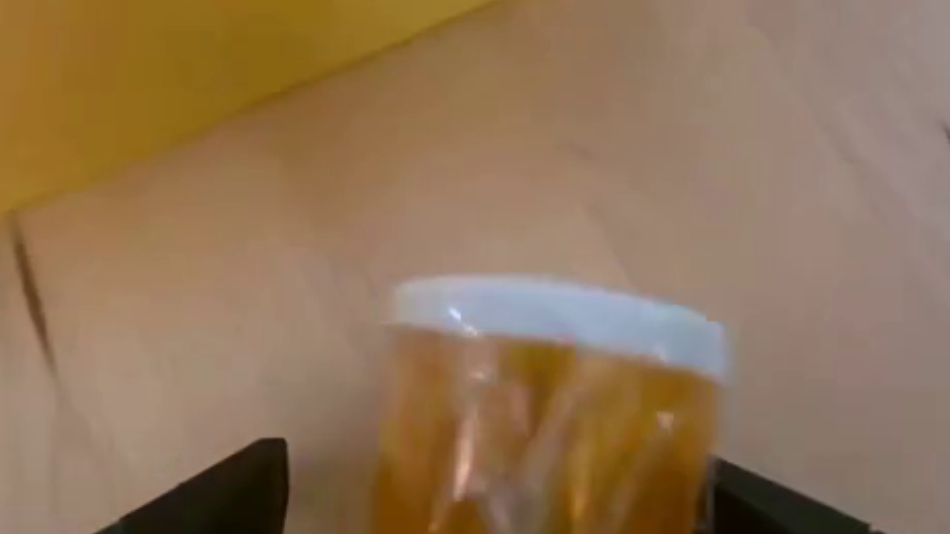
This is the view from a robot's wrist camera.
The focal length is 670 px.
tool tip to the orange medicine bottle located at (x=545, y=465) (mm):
25
